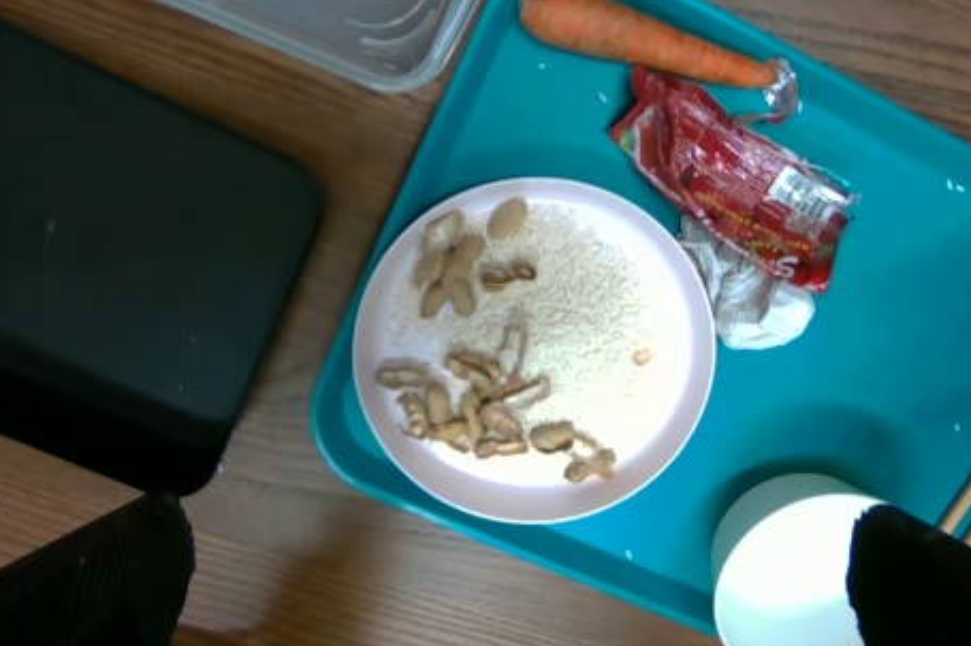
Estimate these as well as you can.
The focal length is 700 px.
Query: With y measured downward from the top of the image, whose center has the lower y number, the carrot or the red wrapper?
Result: the carrot
Query: Dragging the red wrapper to the right in the image: away from the centre or toward the centre?
Result: away from the centre
Query: To close the gap between the carrot and the red wrapper by moving only the red wrapper, which way should the arm slide it in the image, left or right?
Result: left
Query: For a loop over y counting down from height-1 in top-left-origin pixel coordinates, which is reached first, the red wrapper or the carrot?
Result: the red wrapper
